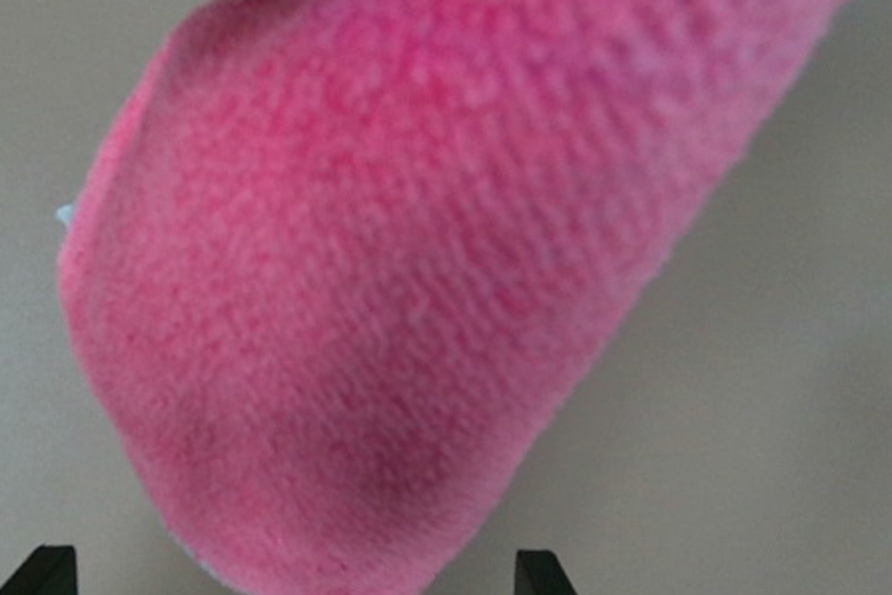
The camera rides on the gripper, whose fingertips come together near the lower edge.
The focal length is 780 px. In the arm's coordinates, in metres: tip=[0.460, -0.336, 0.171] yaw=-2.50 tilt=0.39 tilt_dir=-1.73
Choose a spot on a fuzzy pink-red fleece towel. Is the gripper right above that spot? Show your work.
Fuzzy pink-red fleece towel: pixel (392, 186)
Going straight down, the gripper lands at: (298, 568)
Gap right in the picture ≈ -0.014 m, ignoring height (the point only appears right of the landing spot because of the viewpoint)
Gap up in the picture ≈ 0.053 m
Picture right, in the arm's axes = (cos(yaw), sin(yaw)) = (cos(-2.50), sin(-2.50)) = (-0.801, -0.598)
Picture up, in the arm's axes = (-sin(yaw), cos(yaw)) = (0.598, -0.801)
Move = gap right × picture right + gap up × picture up = -0.014 × (-0.801, -0.598) + 0.053 × (0.598, -0.801) = (0.043, -0.034) m
New position = tip + move = (0.460, -0.336) + (0.043, -0.034) = (0.503, -0.370) m
Distance to move = √(0.043² + (-0.034)²) = 0.055 m
Lined up (within 0.02 m)? 0.055 ≥ 0.02, so no
